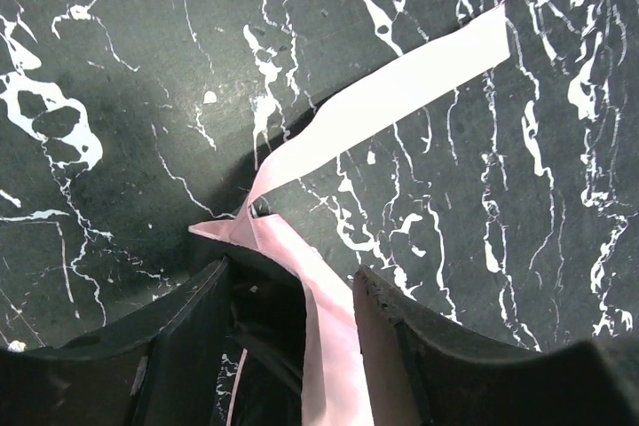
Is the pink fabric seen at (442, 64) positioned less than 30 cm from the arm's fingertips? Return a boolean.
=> true
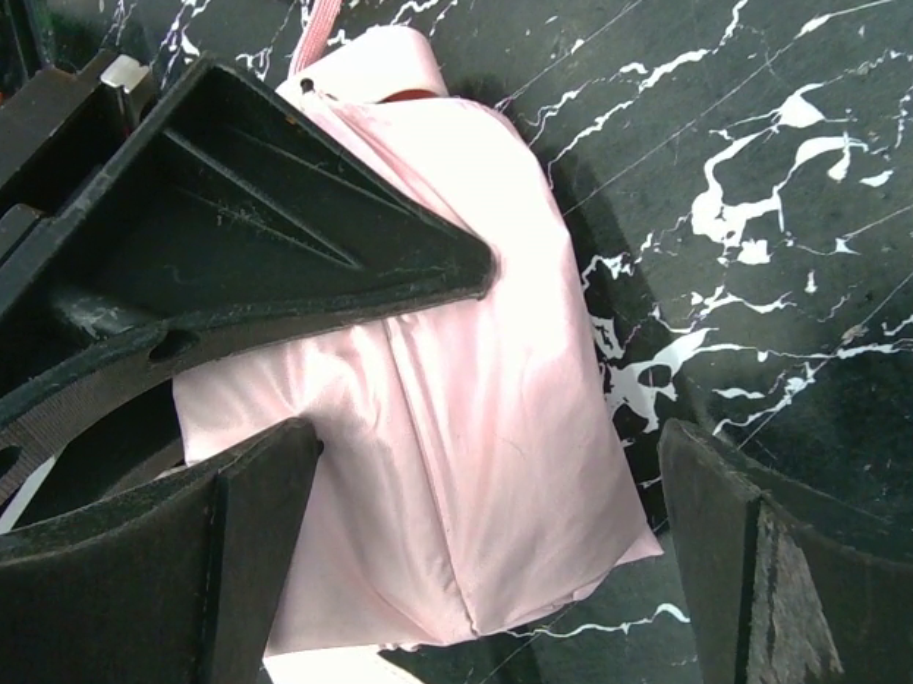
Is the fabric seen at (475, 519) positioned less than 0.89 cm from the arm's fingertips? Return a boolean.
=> false
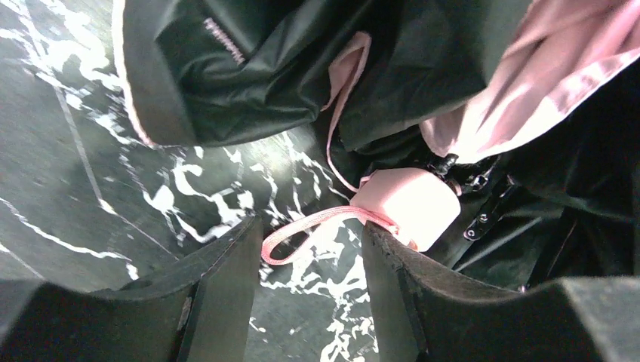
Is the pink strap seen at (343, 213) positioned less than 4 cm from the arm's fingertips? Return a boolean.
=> true
